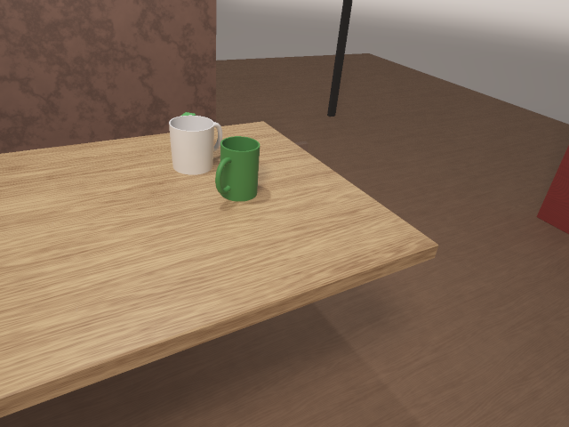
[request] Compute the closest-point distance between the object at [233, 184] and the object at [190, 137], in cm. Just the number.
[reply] 6
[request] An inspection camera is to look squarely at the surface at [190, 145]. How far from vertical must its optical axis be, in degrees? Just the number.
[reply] 89
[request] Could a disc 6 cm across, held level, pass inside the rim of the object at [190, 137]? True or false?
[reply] true
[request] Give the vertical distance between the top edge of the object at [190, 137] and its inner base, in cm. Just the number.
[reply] 9
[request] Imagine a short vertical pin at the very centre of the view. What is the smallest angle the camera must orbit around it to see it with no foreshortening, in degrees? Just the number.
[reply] 31
